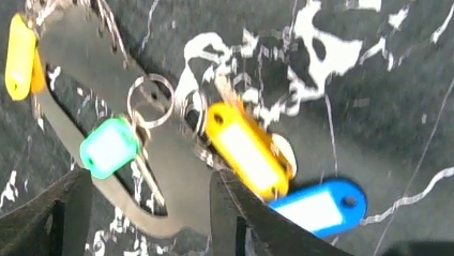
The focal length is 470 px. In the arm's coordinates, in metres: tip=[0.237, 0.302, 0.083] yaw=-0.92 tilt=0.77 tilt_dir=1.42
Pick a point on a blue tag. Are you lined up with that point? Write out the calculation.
Blue tag: pixel (327, 207)
Going straight down, the gripper lands at: (232, 123)
Error right in the picture ≈ 0.042 m
Error up in the picture ≈ -0.029 m
Picture right, in the arm's axes = (cos(yaw), sin(yaw)) = (cos(-0.92), sin(-0.92)) = (0.606, -0.796)
Picture up, in the arm's axes = (-sin(yaw), cos(yaw)) = (0.796, 0.606)
Move = error right × picture right + error up × picture up = 0.042 × (0.606, -0.796) + (-0.029) × (0.796, 0.606) = (0.002, -0.051) m
New position = tip + move = (0.237, 0.302) + (0.002, -0.051) = (0.239, 0.251) m
Length of the move = √(0.002² + (-0.051)²) = 0.051 m
Lined up (within 0.02 m)? 0.051 ≥ 0.02, so no
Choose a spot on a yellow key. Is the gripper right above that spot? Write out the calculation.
Yellow key: pixel (242, 142)
Going straight down, the gripper lands at: (232, 123)
Error right in the picture ≈ 0.005 m
Error up in the picture ≈ -0.007 m
Picture right, in the arm's axes = (cos(yaw), sin(yaw)) = (cos(-0.92), sin(-0.92)) = (0.606, -0.796)
Picture up, in the arm's axes = (-sin(yaw), cos(yaw)) = (0.796, 0.606)
Move = error right × picture right + error up × picture up = 0.005 × (0.606, -0.796) + (-0.007) × (0.796, 0.606) = (-0.003, -0.008) m
New position = tip + move = (0.237, 0.302) + (-0.003, -0.008) = (0.234, 0.294) m
Length of the move = √((-0.003)² + (-0.008)²) = 0.009 m
Lined up (within 0.02 m)? 0.009 < 0.02, so yes
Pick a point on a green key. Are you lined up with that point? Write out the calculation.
Green key: pixel (109, 148)
Going straight down, the gripper lands at: (232, 123)
Error right in the picture ≈ -0.068 m
Error up in the picture ≈ -0.026 m
Picture right, in the arm's axes = (cos(yaw), sin(yaw)) = (cos(-0.92), sin(-0.92)) = (0.606, -0.796)
Picture up, in the arm's axes = (-sin(yaw), cos(yaw)) = (0.796, 0.606)
Move = error right × picture right + error up × picture up = -0.068 × (0.606, -0.796) + (-0.026) × (0.796, 0.606) = (-0.062, 0.038) m
New position = tip + move = (0.237, 0.302) + (-0.062, 0.038) = (0.175, 0.340) m
Length of the move = √((-0.062)² + 0.038²) = 0.073 m
Lined up (within 0.02 m)? 0.073 ≥ 0.02, so no
